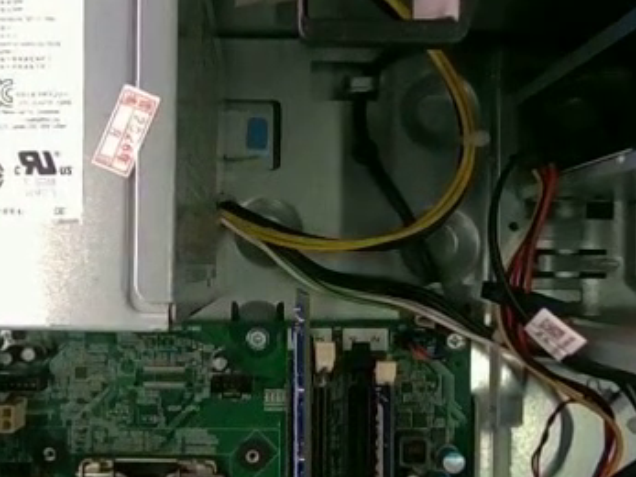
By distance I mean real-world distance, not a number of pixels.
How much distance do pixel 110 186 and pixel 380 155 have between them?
0.557 feet

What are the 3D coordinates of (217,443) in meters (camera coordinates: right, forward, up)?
(-0.037, 0.263, -0.075)

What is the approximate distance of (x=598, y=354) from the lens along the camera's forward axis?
0.641ft

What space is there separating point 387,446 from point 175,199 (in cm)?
16.1

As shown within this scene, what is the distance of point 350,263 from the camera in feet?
0.90

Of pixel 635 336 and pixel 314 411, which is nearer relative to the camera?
pixel 635 336

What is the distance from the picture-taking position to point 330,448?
0.26m

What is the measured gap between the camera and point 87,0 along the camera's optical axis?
125mm

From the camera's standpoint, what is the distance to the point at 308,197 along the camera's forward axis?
0.916 feet

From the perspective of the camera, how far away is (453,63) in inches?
11.04

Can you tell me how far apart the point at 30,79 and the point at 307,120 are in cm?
16.4

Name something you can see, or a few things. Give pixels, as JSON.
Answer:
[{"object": "ram", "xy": [299, 421]}]

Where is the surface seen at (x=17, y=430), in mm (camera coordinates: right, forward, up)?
(-109, 254, -70)

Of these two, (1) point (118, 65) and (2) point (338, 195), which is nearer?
(1) point (118, 65)

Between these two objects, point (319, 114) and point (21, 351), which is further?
point (319, 114)

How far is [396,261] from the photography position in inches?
10.92

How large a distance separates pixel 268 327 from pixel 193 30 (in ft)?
0.45

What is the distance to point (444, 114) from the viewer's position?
0.932 feet
